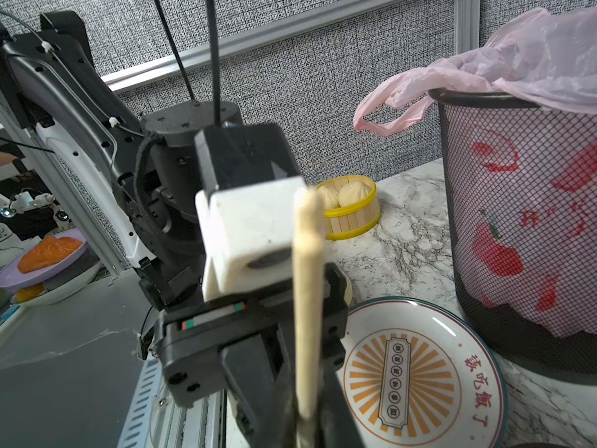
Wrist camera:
**How far should I advance the hand so its fingertips are level with the white plate at (427, 404)?**
0.115 metres.

**Check: the white plate at (427, 404) lies to the left of the end effector?**
No.

**Determine, in the wrist camera frame, whether the TCP must shift up or down to point straight at the white plate at (427, 404).**
Down.

